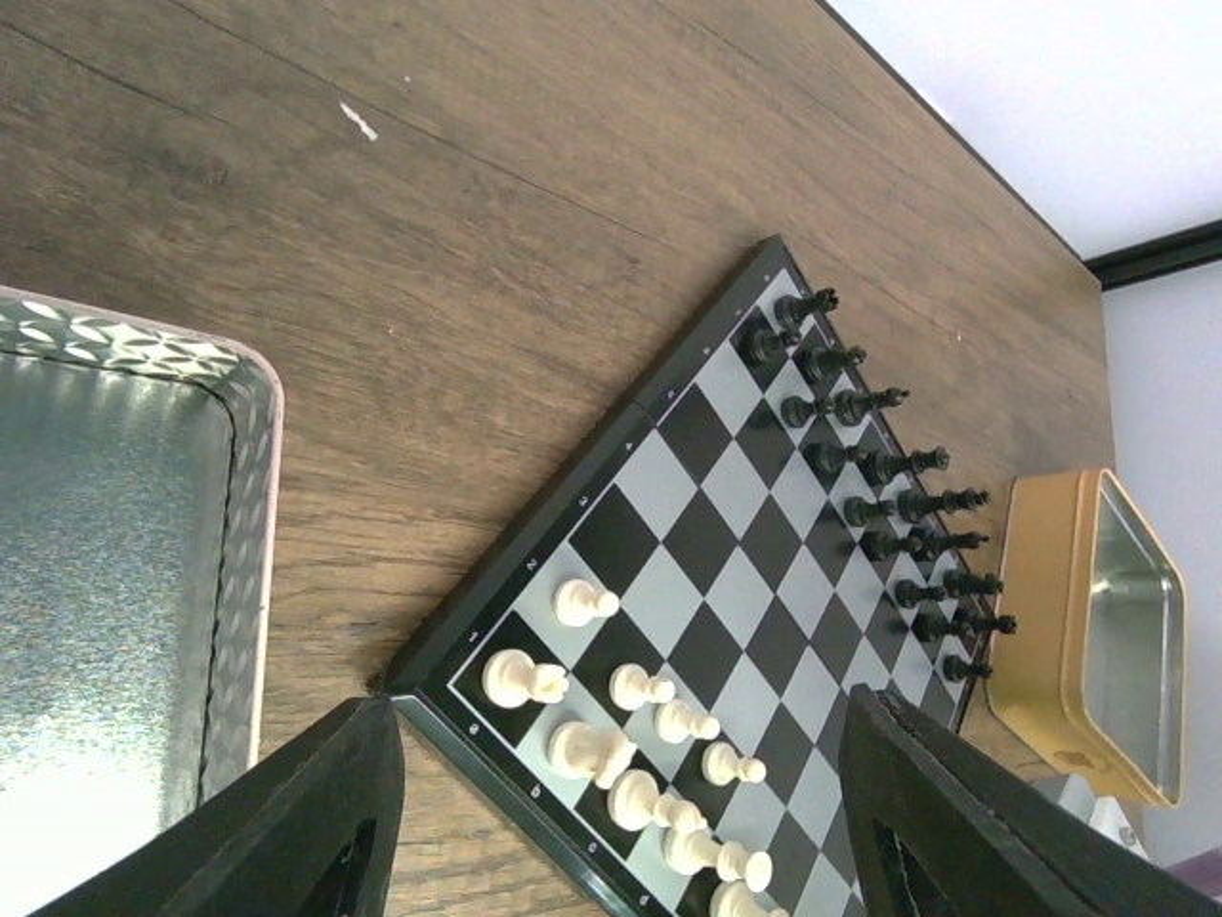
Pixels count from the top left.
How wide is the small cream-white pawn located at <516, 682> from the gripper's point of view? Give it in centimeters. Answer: 1.5 centimetres
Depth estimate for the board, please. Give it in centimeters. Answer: 30.4 centimetres
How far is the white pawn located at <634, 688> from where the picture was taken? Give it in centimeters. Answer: 26.1 centimetres
